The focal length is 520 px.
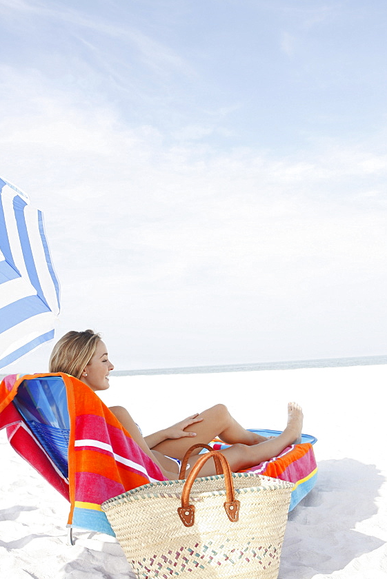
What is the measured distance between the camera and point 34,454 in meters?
2.41

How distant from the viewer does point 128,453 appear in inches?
84.2

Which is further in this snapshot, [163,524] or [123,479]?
[123,479]

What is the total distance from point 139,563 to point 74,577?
564 mm

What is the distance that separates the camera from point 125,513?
1776 mm

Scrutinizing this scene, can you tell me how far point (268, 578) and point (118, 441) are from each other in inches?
29.1

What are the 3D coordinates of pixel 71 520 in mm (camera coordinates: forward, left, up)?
(1955, 459, -870)

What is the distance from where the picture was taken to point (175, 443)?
2.89m

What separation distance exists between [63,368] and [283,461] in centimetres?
126

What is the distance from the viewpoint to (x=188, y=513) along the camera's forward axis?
1713 mm

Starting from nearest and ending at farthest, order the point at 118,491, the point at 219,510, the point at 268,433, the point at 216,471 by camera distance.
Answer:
1. the point at 219,510
2. the point at 118,491
3. the point at 216,471
4. the point at 268,433

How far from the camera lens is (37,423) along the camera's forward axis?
2306 mm

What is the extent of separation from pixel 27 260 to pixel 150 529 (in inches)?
44.9

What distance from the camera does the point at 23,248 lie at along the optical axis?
2.14 meters

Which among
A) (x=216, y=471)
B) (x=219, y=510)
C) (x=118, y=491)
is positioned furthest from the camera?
(x=216, y=471)

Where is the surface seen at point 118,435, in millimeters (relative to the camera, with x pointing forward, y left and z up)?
(2112, 307, -596)

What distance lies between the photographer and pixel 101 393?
10.8 meters

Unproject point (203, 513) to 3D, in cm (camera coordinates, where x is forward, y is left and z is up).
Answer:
(173, -3, -74)

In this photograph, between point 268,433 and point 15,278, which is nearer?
point 15,278

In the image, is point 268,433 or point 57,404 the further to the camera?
point 268,433

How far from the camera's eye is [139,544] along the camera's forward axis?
179 centimetres

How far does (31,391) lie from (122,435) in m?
0.43

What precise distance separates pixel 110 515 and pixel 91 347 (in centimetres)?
88
